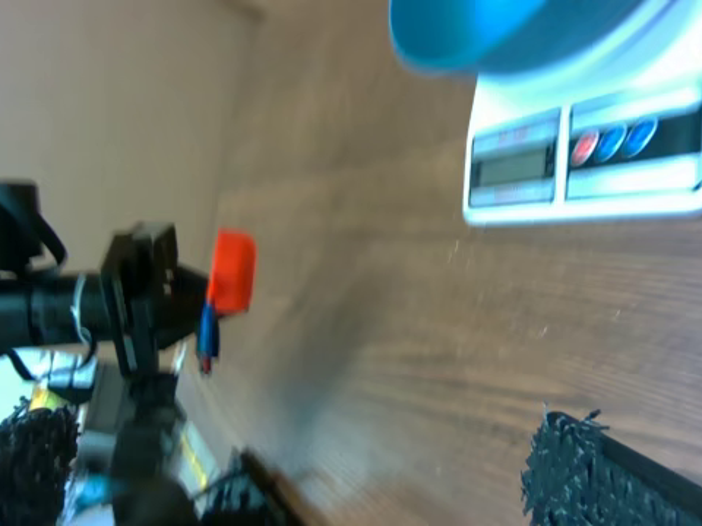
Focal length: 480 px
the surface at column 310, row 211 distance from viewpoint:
58 centimeters.
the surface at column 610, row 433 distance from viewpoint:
25 centimeters.
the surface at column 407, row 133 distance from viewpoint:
45 centimeters.
